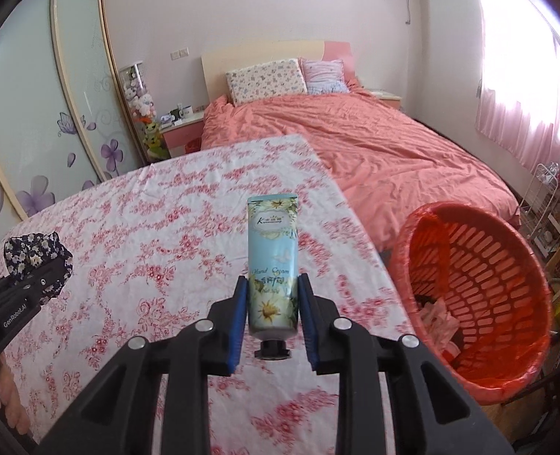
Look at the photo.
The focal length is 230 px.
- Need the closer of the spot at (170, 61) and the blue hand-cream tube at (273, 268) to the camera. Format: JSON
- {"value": "blue hand-cream tube at (273, 268)"}
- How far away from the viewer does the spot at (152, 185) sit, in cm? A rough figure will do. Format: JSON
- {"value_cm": 36}
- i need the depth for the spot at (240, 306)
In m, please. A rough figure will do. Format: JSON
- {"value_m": 0.09}
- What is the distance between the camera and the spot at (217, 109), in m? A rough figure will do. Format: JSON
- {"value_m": 1.58}
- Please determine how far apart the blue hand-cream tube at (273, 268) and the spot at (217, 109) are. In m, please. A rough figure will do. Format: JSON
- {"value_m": 1.81}
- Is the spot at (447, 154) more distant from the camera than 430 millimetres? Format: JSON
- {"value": true}
